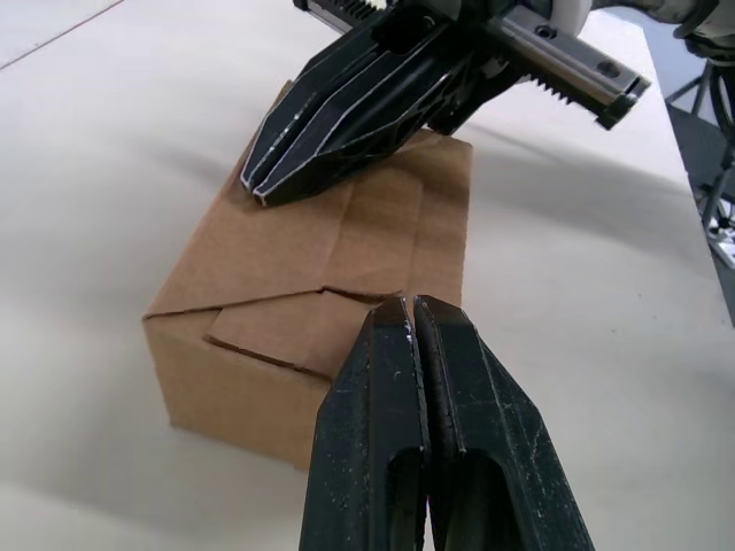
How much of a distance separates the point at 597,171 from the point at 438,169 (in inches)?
8.03

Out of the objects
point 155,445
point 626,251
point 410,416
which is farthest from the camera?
point 626,251

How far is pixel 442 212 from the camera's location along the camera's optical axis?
0.13 metres

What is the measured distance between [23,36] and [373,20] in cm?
24.6

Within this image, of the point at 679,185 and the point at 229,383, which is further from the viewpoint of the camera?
the point at 679,185

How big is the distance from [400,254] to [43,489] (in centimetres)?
11.7

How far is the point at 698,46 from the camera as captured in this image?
22.8cm

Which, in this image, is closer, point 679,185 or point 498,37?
point 498,37

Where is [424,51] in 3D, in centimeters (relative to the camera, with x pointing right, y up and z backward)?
(1.6, 6.3, -12.8)

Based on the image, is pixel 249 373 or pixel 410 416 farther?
pixel 249 373

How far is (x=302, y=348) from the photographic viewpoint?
97 mm

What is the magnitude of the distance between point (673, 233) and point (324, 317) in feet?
0.86

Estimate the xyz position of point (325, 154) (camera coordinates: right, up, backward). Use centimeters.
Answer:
(-1.1, 3.0, -11.5)

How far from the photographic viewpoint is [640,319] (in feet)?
0.71

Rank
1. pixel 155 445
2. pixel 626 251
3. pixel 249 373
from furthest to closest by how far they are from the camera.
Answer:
pixel 626 251
pixel 155 445
pixel 249 373

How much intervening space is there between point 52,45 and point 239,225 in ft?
0.80

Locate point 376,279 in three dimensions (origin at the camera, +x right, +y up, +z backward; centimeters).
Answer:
(0.2, -0.1, -11.3)

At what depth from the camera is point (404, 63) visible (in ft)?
0.41

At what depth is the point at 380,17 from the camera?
134 mm

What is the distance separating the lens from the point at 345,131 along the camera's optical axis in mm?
117

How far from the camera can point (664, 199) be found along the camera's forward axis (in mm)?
295

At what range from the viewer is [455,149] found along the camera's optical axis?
6.00 inches

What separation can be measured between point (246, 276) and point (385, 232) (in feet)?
0.13
